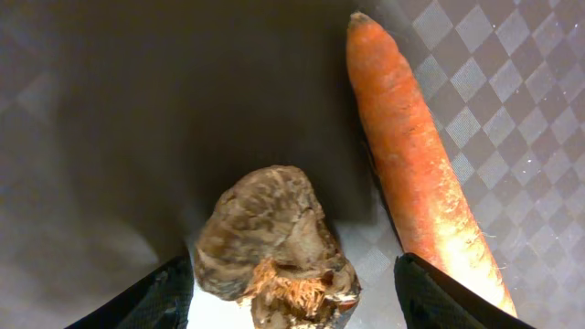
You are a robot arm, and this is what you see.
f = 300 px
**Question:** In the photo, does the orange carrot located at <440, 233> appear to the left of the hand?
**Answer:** no

